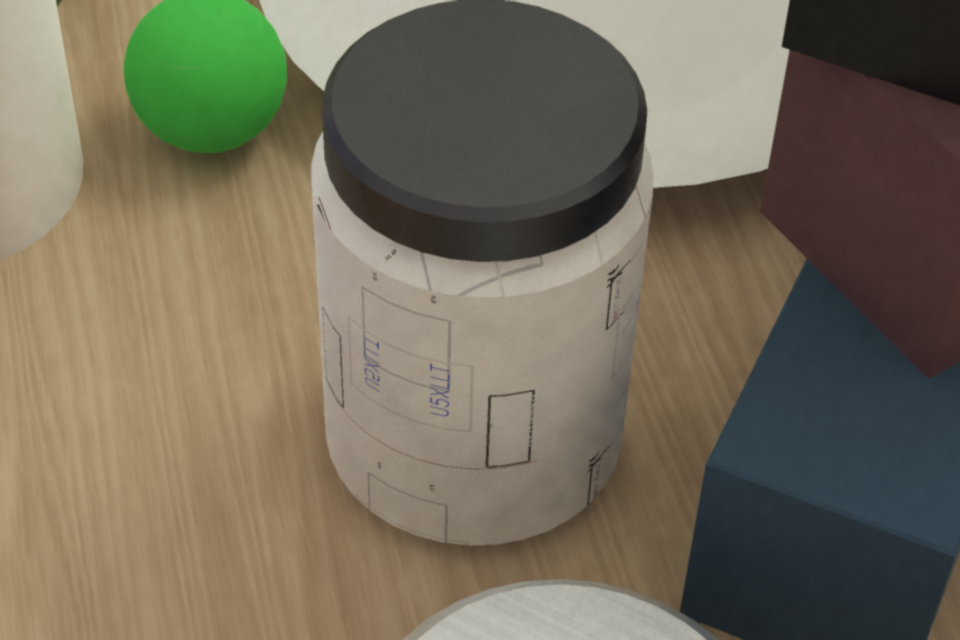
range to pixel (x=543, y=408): 418 mm
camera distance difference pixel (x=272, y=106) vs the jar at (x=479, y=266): 137 mm
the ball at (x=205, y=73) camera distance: 509 mm
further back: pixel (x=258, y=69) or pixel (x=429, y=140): pixel (x=258, y=69)
